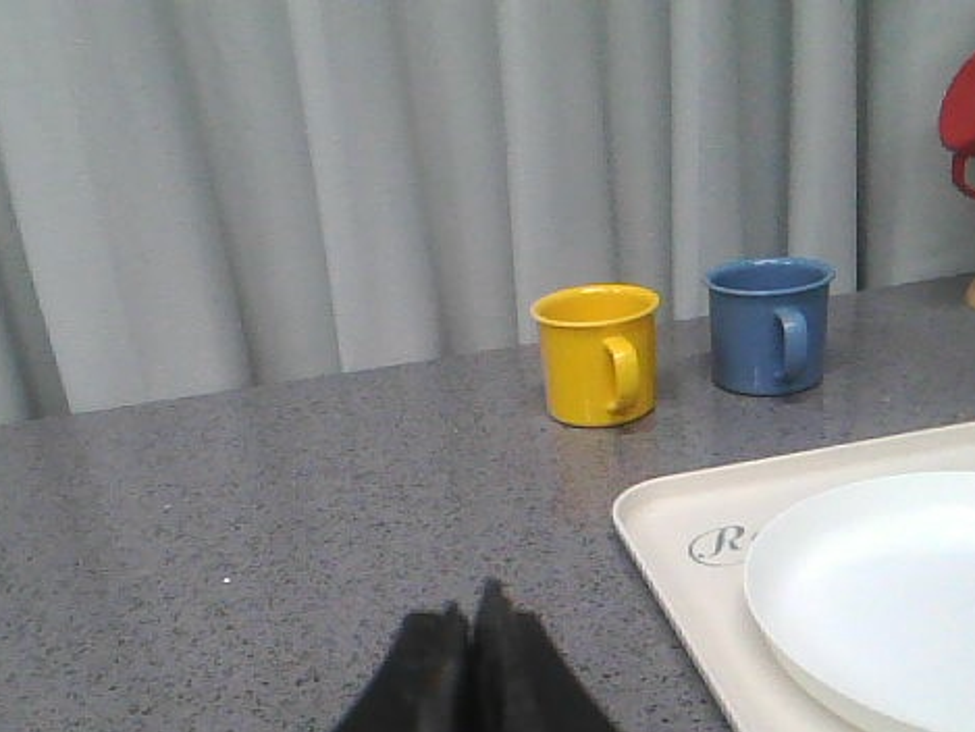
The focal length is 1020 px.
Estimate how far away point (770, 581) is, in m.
0.427
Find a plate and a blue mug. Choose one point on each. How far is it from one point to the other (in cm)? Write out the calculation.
Plate: pixel (953, 608), depth ~ 40.9 cm
Blue mug: pixel (768, 302), depth ~ 60.7 cm
Difference in the image plane ~ 15.2 cm
Depth difference = 60.7 - 40.9 = 19.8 cm
Distance = sqrt(difference in the image plane**2 + depth difference**2) = sqrt(15.2**2 + 19.8**2) = 25.0 cm
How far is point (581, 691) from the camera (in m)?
0.096
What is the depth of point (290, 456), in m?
0.637
